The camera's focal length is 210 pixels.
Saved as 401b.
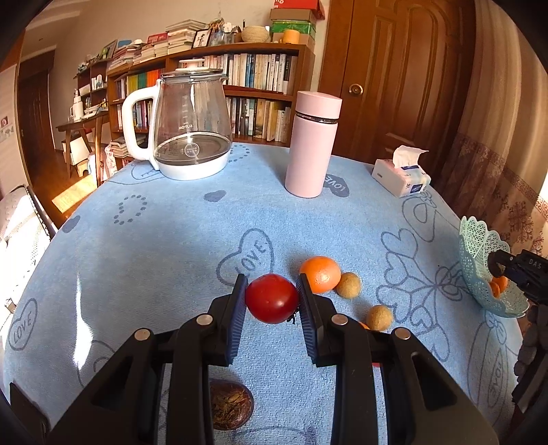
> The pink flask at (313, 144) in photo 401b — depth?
Close to 277 mm.
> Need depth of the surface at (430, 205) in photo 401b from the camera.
The depth is 375 mm.
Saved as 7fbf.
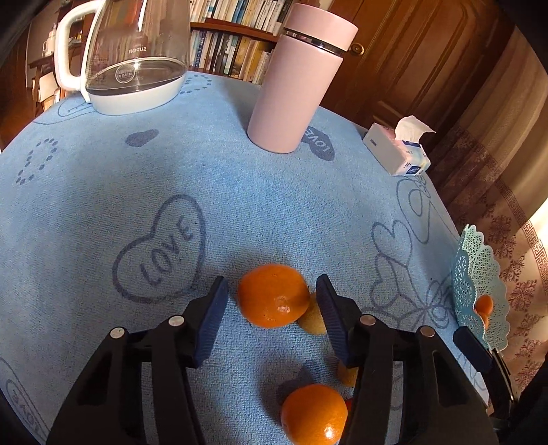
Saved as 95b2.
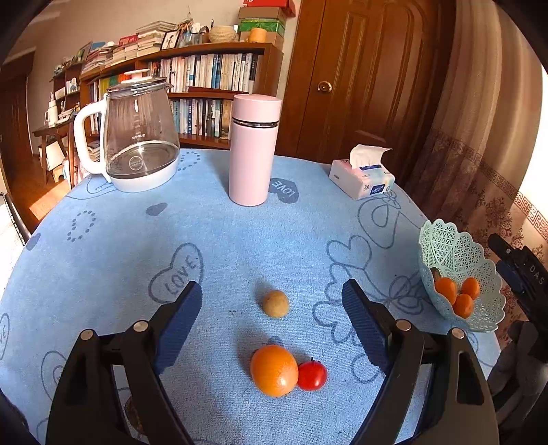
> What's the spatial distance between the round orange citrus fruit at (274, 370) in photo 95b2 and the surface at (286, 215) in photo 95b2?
About 226 mm apart.
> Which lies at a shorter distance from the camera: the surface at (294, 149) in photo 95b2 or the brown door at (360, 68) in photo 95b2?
Closer: the brown door at (360, 68) in photo 95b2
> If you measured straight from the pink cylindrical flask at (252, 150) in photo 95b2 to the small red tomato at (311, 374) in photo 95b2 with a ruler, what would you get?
They're about 263 mm apart.
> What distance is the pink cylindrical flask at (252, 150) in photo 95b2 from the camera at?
I'd estimate 268 mm.
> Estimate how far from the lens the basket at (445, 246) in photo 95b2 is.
The camera is 289 mm from the basket at (445, 246) in photo 95b2.
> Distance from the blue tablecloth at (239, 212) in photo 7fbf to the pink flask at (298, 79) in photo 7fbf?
I get 131 mm.
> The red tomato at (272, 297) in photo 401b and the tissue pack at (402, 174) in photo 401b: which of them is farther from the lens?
The farther one is the tissue pack.
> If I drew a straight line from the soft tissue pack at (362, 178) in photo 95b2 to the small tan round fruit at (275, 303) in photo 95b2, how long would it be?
About 297 mm apart.
